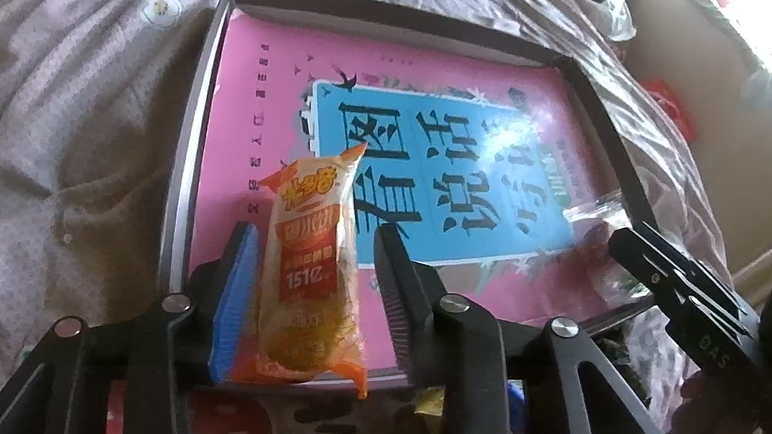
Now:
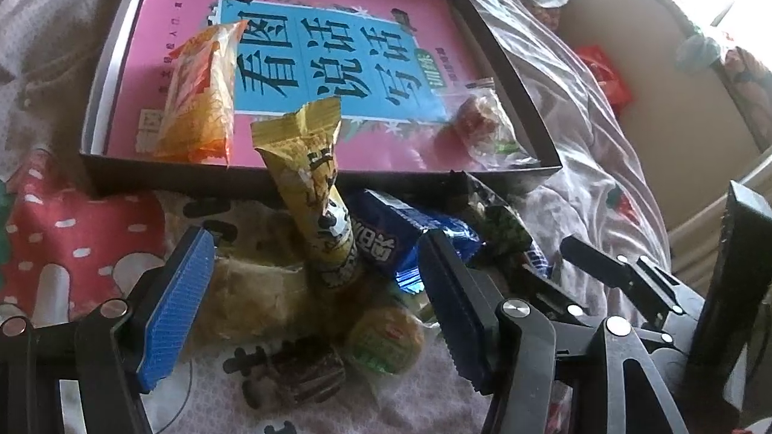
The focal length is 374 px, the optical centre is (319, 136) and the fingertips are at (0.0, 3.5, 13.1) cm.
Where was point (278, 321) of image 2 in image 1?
out of view
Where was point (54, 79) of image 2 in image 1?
[100, 213]
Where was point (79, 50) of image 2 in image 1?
[131, 170]
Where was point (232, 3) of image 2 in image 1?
[330, 91]
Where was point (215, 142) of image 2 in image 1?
[349, 350]
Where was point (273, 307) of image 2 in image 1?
out of view
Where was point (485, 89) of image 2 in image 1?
[615, 205]
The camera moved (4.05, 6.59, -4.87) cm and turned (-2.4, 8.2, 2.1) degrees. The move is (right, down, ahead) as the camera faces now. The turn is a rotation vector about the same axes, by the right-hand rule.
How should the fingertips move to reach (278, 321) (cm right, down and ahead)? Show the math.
Same point in image 1: out of view, so can't triangulate
Estimated depth ≈ 13.5 cm
Right of the camera ≈ -1.6 cm
Down from the camera ≈ 7.4 cm
Offset = (right, down, depth) − fingertips = (-1.6, 7.4, 13.5) − (0.0, 3.5, 13.1) = (-1.6, 3.9, 0.4) cm
If I closed now, would that point be between the fingertips? no
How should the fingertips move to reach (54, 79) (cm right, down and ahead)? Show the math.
Same point in image 1: (100, 213)
Lens distortion: too large to triangulate
Estimated depth ≈ 18.0 cm
Right of the camera ≈ -15.8 cm
Down from the camera ≈ -3.4 cm
Offset = (right, down, depth) − fingertips = (-15.8, -3.4, 18.0) − (0.0, 3.5, 13.1) = (-15.8, -6.9, 4.9) cm
If I closed now, would that point be between the fingertips? no
